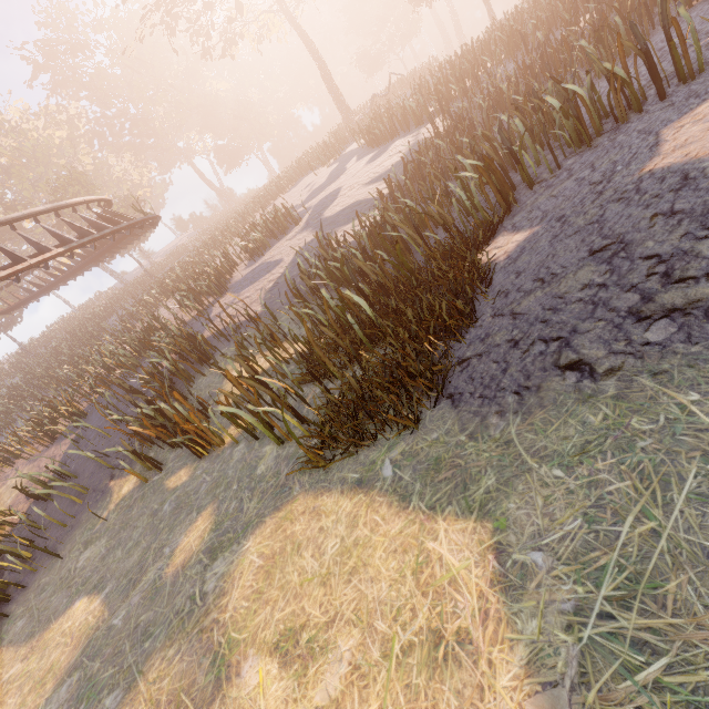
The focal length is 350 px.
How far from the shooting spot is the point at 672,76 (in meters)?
5.84

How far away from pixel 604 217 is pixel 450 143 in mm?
7873

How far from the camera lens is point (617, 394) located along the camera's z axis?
7.55 ft

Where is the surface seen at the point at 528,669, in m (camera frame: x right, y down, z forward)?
(0.78, 1.42, 1.59)

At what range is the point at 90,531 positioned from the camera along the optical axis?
24.3 ft

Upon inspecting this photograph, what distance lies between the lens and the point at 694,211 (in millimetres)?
3125

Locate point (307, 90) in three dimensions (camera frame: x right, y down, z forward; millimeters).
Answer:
(-9662, -54221, 72750)

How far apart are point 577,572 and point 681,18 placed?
41.8 ft

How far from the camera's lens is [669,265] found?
2.84 metres

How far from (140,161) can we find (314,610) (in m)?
66.5

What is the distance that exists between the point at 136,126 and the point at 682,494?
62276 mm

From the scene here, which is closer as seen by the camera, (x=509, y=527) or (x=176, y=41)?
(x=509, y=527)

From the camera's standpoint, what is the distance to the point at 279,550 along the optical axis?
3.36m

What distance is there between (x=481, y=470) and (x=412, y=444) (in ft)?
2.59

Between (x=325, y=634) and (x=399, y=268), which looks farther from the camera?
(x=399, y=268)

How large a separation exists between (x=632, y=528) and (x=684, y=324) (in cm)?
149

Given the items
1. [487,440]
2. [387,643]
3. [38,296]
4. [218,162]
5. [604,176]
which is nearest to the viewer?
[387,643]

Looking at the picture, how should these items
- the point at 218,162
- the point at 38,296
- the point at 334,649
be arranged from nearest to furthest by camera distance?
the point at 334,649 → the point at 38,296 → the point at 218,162

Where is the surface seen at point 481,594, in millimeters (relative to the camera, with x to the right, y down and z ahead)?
(697, 1319, 1949)

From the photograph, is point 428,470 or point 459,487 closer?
point 459,487

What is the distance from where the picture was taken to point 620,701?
1.36 m

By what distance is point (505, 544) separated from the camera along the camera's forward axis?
6.76ft

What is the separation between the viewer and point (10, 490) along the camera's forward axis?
41.1ft
